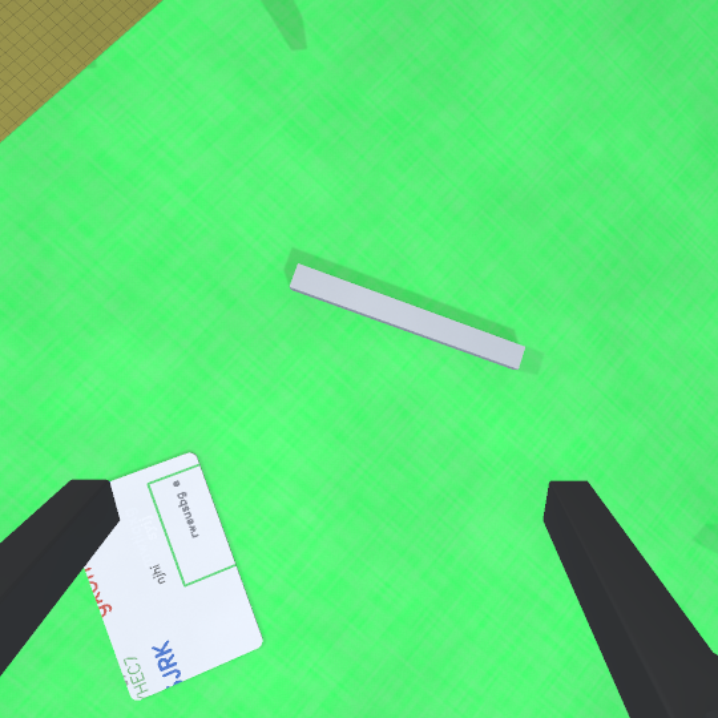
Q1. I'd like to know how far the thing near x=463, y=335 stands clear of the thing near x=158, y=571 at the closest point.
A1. 8.0 cm

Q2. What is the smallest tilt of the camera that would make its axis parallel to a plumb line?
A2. 5 degrees

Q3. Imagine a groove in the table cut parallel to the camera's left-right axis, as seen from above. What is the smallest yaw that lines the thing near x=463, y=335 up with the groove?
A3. 19 degrees

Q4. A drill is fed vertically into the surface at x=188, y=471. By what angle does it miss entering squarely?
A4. 0 degrees

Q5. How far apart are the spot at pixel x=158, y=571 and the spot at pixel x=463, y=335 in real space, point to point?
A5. 16.0 cm

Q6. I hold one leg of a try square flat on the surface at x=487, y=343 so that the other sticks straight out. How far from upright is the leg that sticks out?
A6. 0 degrees

